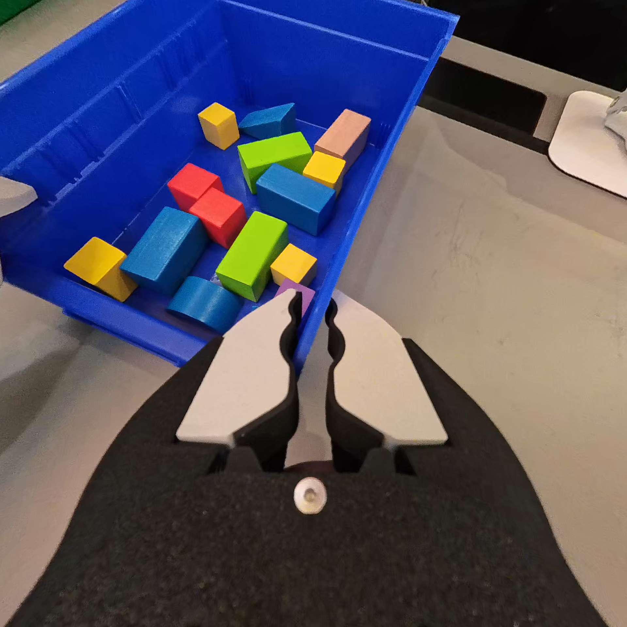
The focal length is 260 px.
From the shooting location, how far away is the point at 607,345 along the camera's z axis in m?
0.212

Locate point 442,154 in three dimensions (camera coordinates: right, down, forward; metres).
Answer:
(0.140, -0.173, 0.287)

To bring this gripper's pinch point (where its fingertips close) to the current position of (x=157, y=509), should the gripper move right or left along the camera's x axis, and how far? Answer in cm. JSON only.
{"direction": "left", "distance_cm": 2.7}

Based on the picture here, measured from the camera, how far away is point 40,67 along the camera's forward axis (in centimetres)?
15.0

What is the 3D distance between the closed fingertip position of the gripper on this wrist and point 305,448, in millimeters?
105

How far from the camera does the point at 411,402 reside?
72 mm

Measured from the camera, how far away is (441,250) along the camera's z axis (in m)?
0.240

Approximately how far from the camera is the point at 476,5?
462mm

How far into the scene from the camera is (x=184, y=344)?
0.143 m

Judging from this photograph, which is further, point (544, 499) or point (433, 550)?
point (544, 499)

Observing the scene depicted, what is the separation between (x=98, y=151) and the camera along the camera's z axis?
190mm

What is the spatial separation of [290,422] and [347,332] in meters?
0.038

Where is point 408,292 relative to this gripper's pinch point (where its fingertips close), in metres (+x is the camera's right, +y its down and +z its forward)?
(0.081, -0.008, 0.080)

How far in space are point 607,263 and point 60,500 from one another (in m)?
0.460

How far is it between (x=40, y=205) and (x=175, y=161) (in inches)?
4.64

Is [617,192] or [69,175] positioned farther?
[617,192]

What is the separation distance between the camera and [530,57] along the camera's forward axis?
491 millimetres

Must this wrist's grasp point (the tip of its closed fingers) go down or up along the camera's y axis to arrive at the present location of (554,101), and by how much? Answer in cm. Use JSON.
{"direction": "up", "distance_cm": 25.7}

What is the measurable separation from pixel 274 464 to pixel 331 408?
4.96 inches

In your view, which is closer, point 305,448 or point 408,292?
point 305,448

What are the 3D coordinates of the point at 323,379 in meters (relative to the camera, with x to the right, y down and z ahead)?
(0.007, 0.048, 0.192)

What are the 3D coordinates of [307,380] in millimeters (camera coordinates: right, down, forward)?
(-5, 49, 192)

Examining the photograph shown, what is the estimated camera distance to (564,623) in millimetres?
37

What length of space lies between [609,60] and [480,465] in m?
0.777

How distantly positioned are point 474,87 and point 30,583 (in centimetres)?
59.6

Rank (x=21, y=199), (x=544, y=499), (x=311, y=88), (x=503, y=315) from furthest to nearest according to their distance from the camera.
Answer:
1. (x=311, y=88)
2. (x=503, y=315)
3. (x=544, y=499)
4. (x=21, y=199)

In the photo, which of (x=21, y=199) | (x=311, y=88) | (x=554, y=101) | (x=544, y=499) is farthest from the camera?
(x=554, y=101)
